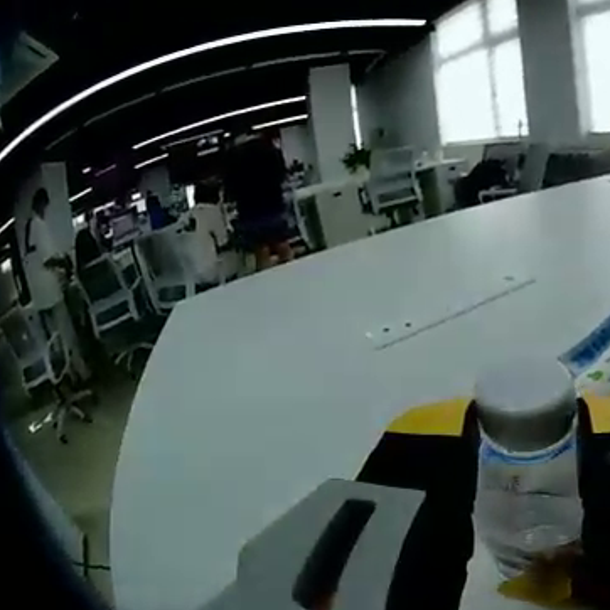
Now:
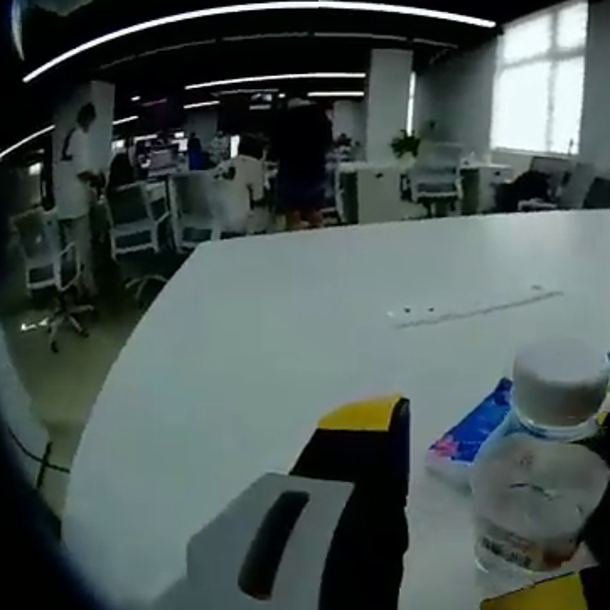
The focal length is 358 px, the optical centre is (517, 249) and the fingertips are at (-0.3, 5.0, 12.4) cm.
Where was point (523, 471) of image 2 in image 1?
[512, 492]
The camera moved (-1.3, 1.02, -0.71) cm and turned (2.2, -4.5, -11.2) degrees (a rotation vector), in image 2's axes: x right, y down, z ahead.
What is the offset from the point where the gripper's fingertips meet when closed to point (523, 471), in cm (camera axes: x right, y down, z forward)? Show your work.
In image 1: (512, 492)
Lens distortion: too large to triangulate
Estimated depth ≈ 10.8 cm
Right of the camera ≈ 0.2 cm
Down from the camera ≈ 7.7 cm
From the fingertips = (right, down, depth) - fingertips = (0.2, 7.7, 10.8) - (-0.3, 5.0, 12.4) = (0.5, 2.7, -1.6) cm
Is that point where the fingertips would close? no
